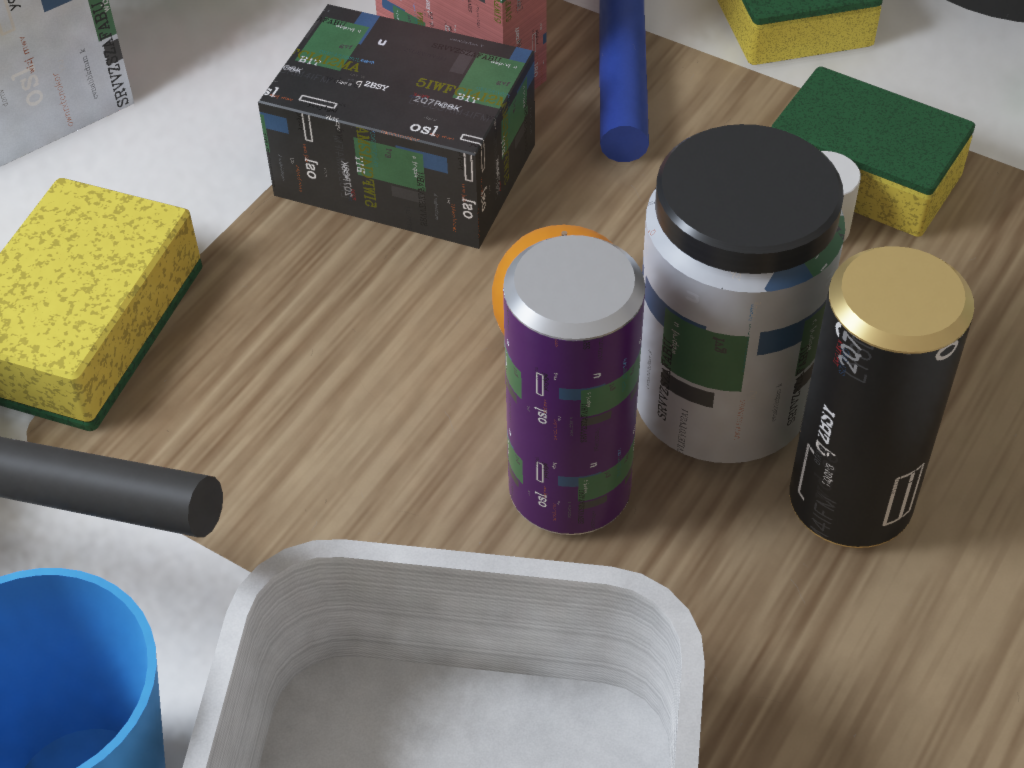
Need depth of the box seen at (x=400, y=124) from the camera. I need it in centimeters. 76.7 centimeters.
Depth-wise, which is further back, the can seen at (x=878, y=393) or the point at (x=470, y=114)? The point at (x=470, y=114).
Tell me: the point at (x=586, y=571) or the sponge seen at (x=88, y=297), which is nearer the camera? The point at (x=586, y=571).
